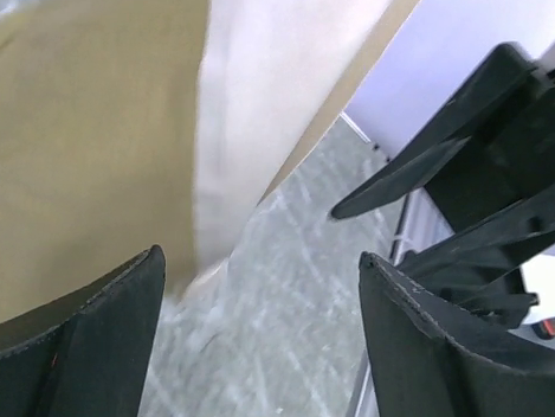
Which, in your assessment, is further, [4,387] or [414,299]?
[414,299]

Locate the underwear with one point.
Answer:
(68, 130)

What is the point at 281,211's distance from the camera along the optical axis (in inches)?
20.41

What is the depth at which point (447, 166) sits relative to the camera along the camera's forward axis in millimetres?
269

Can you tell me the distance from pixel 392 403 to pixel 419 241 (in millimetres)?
593

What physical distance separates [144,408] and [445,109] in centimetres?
28.9

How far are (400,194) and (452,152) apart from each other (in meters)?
0.036

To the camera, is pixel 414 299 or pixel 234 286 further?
pixel 234 286

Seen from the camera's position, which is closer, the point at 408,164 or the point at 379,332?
the point at 379,332

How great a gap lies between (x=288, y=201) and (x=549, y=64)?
33.4 centimetres

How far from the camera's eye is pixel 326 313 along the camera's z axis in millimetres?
497

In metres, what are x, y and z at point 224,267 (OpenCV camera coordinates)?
(-0.050, 0.055, 0.439)

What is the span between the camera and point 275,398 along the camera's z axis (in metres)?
0.414

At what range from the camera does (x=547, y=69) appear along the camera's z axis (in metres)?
0.228

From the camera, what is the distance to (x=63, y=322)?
0.087 meters

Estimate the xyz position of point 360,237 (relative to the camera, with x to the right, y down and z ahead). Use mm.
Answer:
(105, 37, 590)

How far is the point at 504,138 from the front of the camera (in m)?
0.239

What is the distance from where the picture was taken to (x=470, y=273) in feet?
0.809
